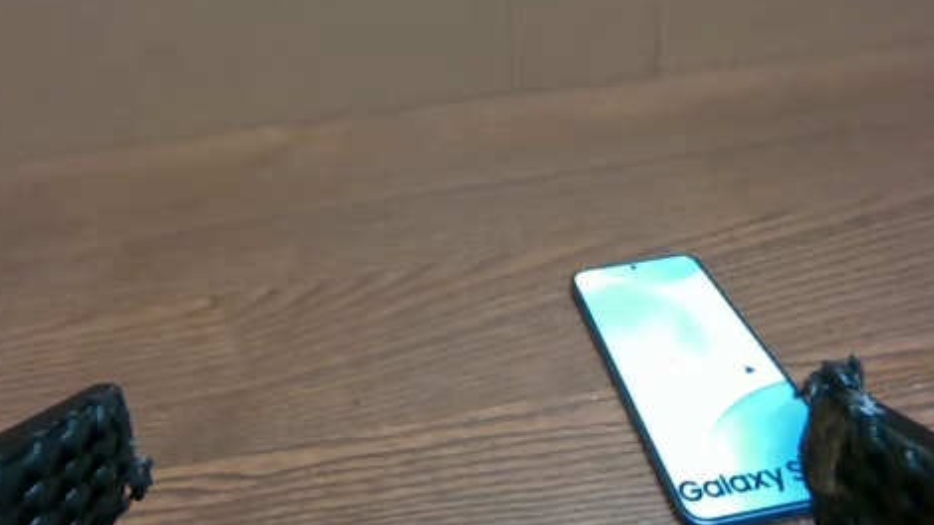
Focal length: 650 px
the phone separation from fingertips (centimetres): 23
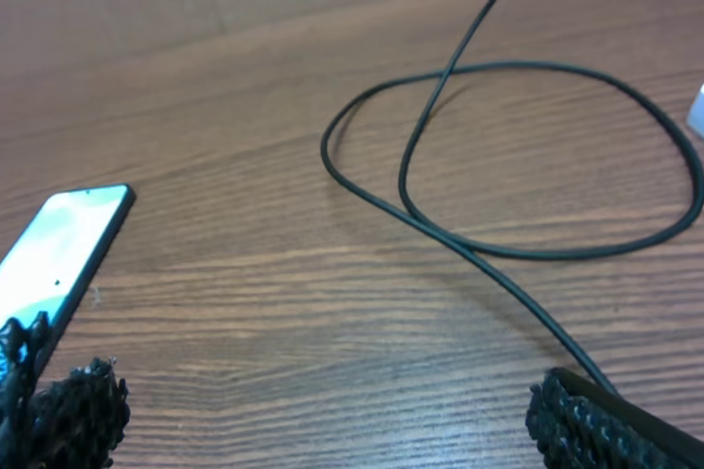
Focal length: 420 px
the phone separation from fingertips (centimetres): 26
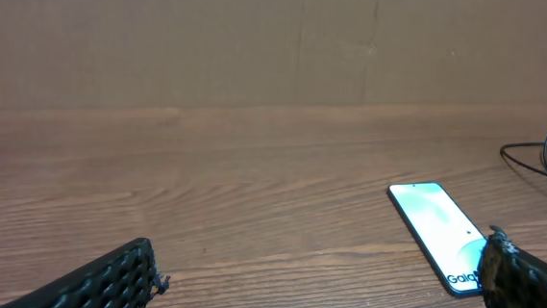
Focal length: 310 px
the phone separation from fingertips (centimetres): 29
